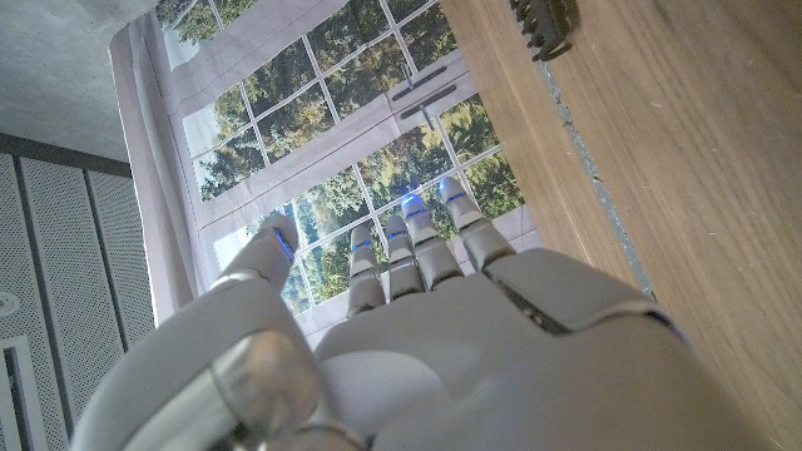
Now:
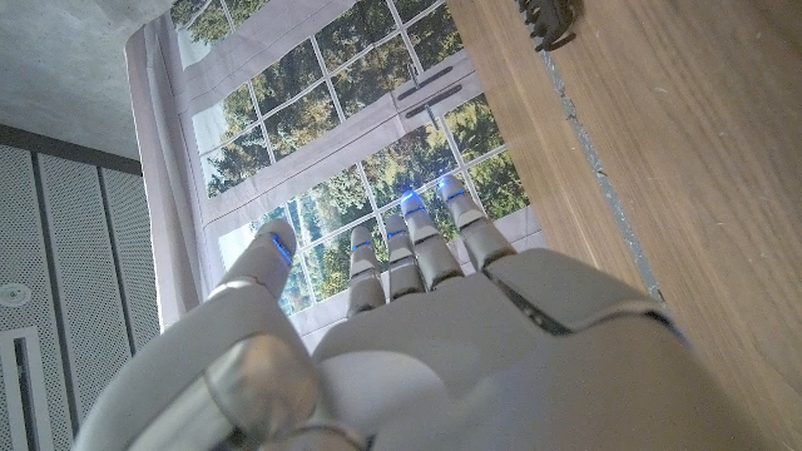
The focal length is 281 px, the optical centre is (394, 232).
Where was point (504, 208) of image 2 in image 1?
[500, 208]
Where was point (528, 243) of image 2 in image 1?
[524, 242]
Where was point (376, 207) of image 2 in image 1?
[373, 208]
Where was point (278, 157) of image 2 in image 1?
[273, 159]
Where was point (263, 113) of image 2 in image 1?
[256, 114]
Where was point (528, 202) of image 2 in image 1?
[523, 201]
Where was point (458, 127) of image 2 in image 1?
[453, 127]
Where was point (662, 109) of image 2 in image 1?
[657, 123]
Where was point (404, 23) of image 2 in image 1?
[397, 22]
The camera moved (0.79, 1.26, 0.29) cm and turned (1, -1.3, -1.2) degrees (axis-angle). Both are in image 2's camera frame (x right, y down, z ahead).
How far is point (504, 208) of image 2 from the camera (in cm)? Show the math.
Match in image 1: (500, 208)
Lens distortion: small
Corrected for the turn = (500, 208) rotated by (-1, 1.3, 1.2) degrees = (508, 215)
Shift in y = 215 - 208 = 7 px, too small to triangulate
Estimated depth ~ 53.4 cm
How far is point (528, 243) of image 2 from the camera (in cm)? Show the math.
Match in image 1: (524, 242)
Lens distortion: small
Corrected for the turn = (524, 242) rotated by (-1, 1.3, 1.2) degrees = (532, 250)
Shift in y = 250 - 243 = 7 px, too small to triangulate
Estimated depth ~ 52.0 cm
